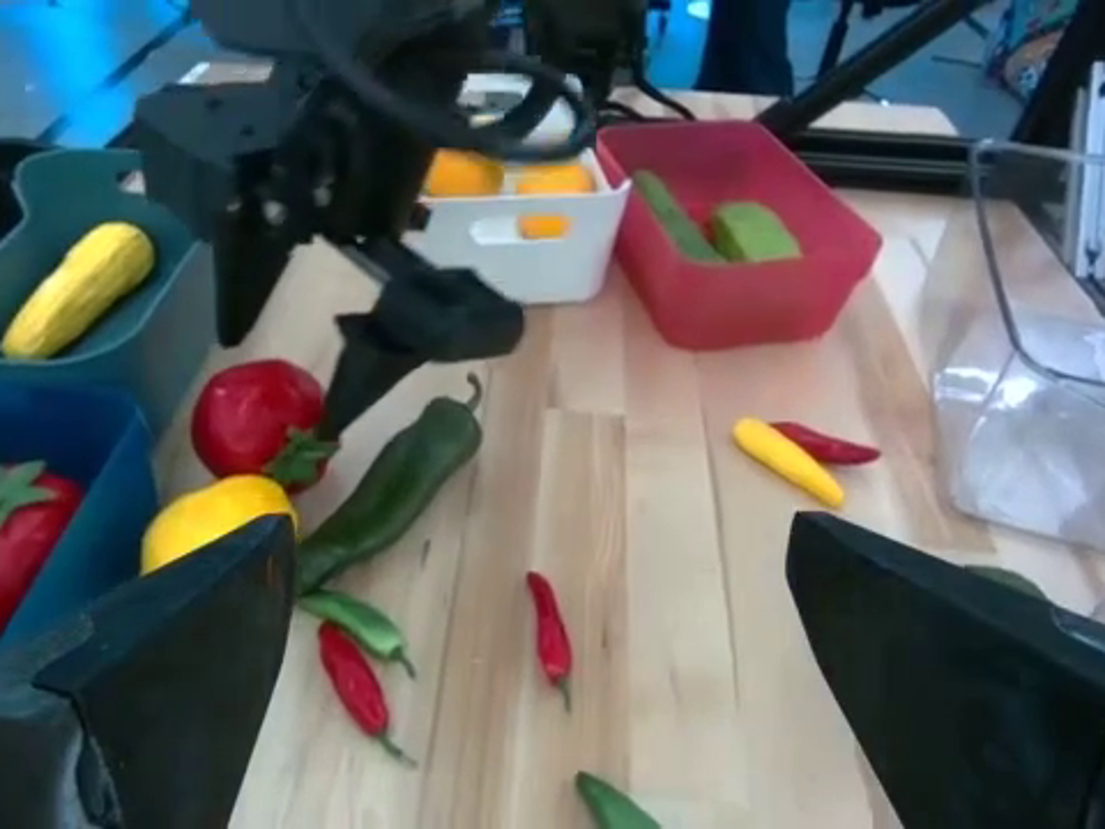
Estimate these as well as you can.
Suppose the yellow fruit at (x=215, y=510) is rotated so it points at the dark green pepper at (x=429, y=450). Does it then point right or left in the camera's view?
Right
Which of the dark green pepper at (x=429, y=450) or the yellow fruit at (x=215, y=510) would come nearer the other if slid leftward in the camera's view?
The dark green pepper
